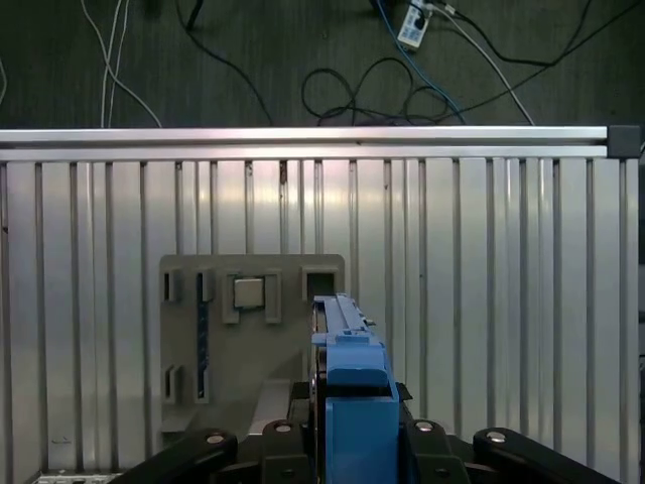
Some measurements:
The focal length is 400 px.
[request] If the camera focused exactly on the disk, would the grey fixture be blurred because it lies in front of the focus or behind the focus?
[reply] Behind the focus.
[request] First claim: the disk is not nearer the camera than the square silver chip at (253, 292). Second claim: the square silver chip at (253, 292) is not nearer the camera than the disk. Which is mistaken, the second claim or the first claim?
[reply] The first claim.
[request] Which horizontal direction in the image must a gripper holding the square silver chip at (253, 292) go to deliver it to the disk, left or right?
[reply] Right.
